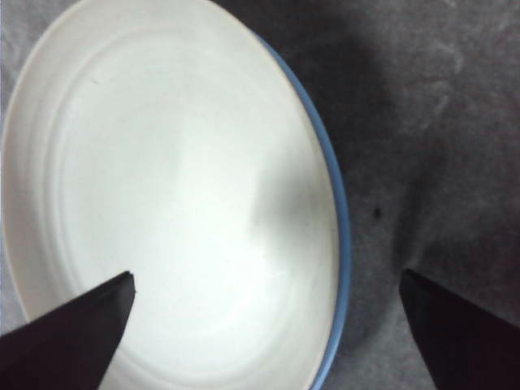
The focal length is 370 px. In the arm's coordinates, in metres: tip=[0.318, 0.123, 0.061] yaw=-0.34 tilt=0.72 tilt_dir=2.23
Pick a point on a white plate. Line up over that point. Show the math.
White plate: at (163, 160)
Spot straight below the gripper: (308, 268)
Gap right in the picture: about -0.080 m
Gap up in the picture: about 0.045 m
Picture right, in the arm's axes = (cos(yaw), sin(yaw)) = (cos(-0.34), sin(-0.34)) = (0.943, -0.333)
Picture up, in the arm's axes = (-sin(yaw), cos(yaw)) = (0.333, 0.943)
Move = gap right * picture right + gap up * picture up = -0.080 * (0.943, -0.333) + 0.045 * (0.333, 0.943) = (-0.060, 0.069) m
New position = tip + move = (0.318, 0.123) + (-0.060, 0.069) = (0.258, 0.192) m
Distance to move = sqrt((-0.060)^2 + 0.069^2) = 0.091 m
Lined up before moving (within 0.02 m)? 0.091 >= 0.02, so no
